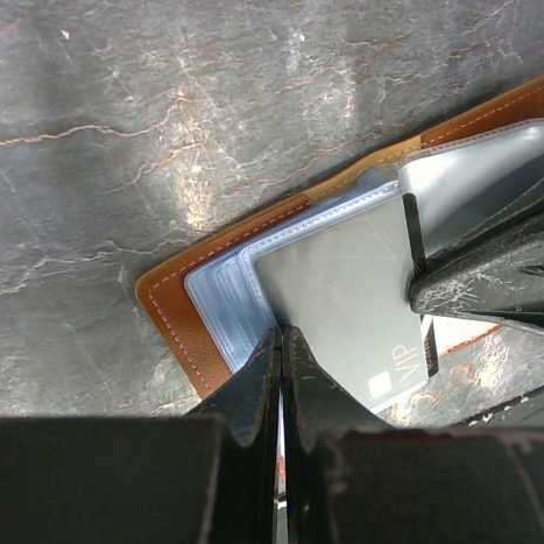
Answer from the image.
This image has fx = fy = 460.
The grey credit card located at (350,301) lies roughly 2.7 centimeters from the fingertips.
